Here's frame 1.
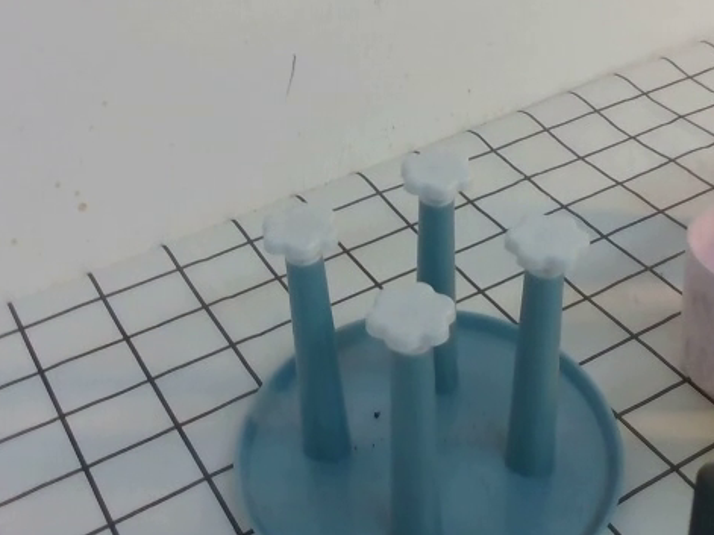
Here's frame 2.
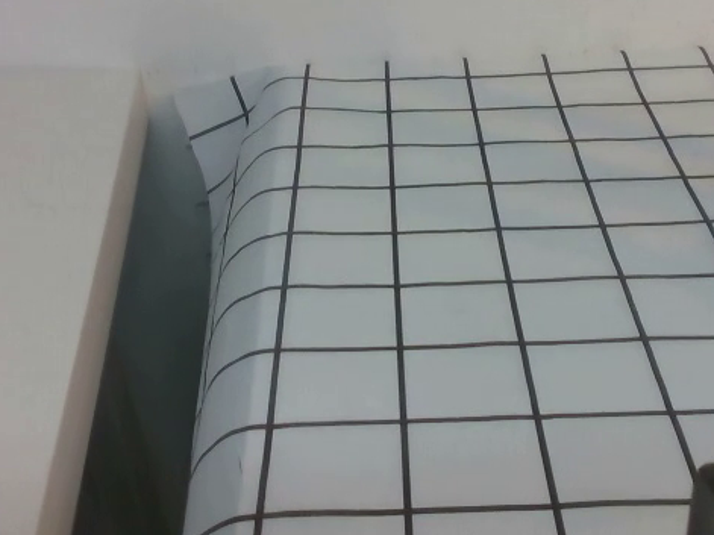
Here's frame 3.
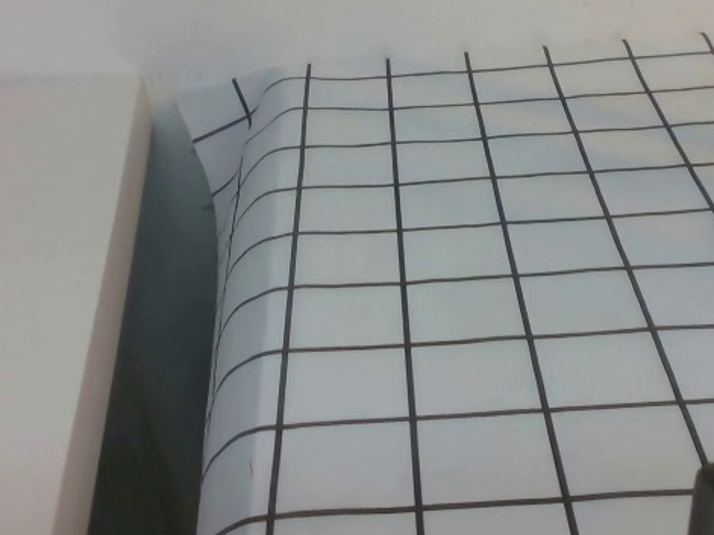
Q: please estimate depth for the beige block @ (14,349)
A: 384 mm.
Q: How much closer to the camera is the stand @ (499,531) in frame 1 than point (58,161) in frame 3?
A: 79 mm.
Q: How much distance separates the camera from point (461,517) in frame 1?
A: 433 mm.
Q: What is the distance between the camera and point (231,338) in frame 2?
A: 386 mm.
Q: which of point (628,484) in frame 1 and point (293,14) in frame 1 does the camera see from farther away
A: Point (293,14) in frame 1.
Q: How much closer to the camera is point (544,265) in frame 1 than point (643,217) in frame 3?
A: 72 mm.
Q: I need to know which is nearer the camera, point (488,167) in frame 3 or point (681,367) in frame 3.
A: Point (681,367) in frame 3.
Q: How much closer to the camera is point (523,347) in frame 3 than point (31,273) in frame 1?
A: 217 mm.
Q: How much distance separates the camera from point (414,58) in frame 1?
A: 647 mm.
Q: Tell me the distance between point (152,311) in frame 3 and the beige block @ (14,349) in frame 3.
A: 281 mm.
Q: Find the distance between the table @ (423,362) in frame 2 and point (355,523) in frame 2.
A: 80 mm.
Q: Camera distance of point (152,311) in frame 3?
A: 665 mm.
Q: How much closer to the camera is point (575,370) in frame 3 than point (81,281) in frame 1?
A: 244 mm.
